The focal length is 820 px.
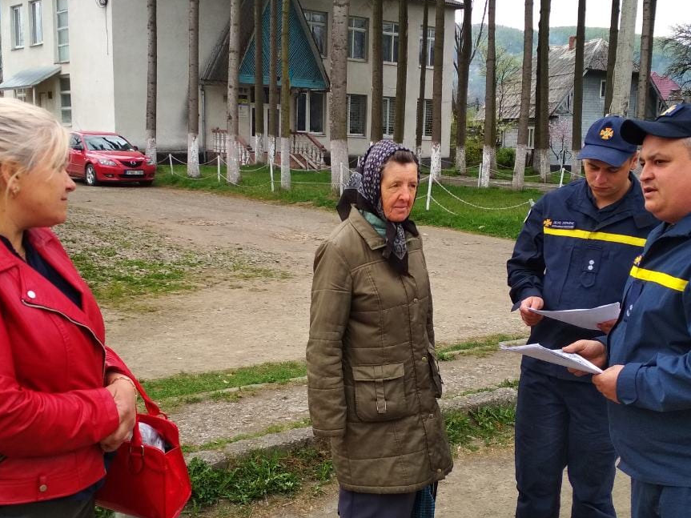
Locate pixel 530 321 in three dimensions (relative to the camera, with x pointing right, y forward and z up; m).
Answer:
(0.83, 3.65, -0.28)

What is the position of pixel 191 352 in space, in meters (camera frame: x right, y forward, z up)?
(-1.43, 7.62, -0.88)

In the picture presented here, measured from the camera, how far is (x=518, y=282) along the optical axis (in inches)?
154

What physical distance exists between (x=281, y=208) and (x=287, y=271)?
26.0ft

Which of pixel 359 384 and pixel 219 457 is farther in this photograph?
pixel 219 457

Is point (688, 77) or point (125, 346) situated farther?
point (688, 77)

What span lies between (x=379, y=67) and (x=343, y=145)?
10.8 ft

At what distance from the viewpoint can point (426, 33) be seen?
33035 mm

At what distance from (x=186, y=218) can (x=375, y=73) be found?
26.9ft

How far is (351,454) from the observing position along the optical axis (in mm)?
3239

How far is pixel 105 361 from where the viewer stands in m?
2.37

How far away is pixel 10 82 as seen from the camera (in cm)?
3446

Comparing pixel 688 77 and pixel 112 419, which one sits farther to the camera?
pixel 688 77

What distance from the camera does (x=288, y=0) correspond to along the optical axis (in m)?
22.7

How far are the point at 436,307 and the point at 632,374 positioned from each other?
7567 mm

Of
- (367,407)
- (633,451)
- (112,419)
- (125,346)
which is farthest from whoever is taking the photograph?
(125,346)

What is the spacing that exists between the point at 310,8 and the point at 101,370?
35.0 m

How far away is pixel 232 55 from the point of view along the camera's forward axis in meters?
24.6

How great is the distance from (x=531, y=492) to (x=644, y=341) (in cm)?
145

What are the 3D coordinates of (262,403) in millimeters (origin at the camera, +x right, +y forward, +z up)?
(-598, 5838, -1036)

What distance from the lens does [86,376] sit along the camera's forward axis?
7.25 feet

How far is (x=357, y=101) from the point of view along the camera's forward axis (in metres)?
36.9

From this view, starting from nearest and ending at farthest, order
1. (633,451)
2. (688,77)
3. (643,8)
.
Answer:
(633,451) < (643,8) < (688,77)
